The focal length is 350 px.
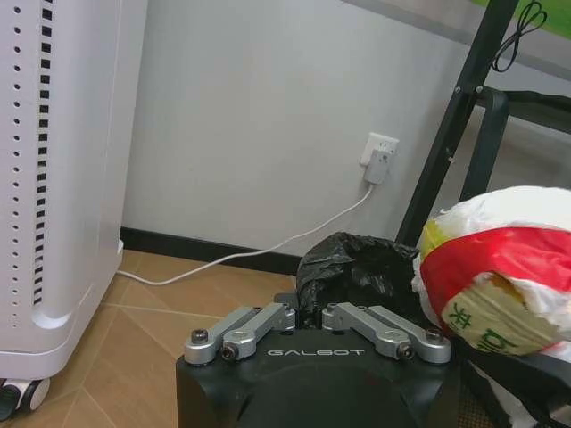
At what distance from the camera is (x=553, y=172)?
101.5 cm

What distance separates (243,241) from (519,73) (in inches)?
32.90

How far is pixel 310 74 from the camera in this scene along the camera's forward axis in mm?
814

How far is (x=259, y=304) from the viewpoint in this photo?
0.828m

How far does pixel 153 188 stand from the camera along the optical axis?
85.5 centimetres

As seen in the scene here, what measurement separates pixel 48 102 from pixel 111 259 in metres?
0.362

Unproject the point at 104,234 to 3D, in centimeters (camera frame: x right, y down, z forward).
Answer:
(-28.5, 2.6, 54.6)

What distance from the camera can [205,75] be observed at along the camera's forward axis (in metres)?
0.780

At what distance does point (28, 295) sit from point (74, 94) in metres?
0.232

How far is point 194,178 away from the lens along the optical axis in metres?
0.861

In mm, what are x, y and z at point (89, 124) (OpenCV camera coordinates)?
(-218, -103, 383)

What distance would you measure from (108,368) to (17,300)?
0.705 feet

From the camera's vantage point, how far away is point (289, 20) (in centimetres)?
76.5

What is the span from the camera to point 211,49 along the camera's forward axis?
76.2 centimetres

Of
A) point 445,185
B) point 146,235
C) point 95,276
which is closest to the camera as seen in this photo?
point 95,276

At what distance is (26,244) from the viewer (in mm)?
373

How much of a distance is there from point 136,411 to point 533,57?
1.148 meters

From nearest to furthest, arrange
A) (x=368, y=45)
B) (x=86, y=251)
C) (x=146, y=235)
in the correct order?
(x=86, y=251), (x=368, y=45), (x=146, y=235)

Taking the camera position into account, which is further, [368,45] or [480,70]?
[368,45]

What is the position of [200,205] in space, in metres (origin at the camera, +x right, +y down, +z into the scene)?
(-0.220, -0.032, 0.888)

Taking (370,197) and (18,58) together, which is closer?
(18,58)

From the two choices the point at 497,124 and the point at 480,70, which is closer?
the point at 497,124

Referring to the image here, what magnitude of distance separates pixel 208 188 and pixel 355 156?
383 millimetres
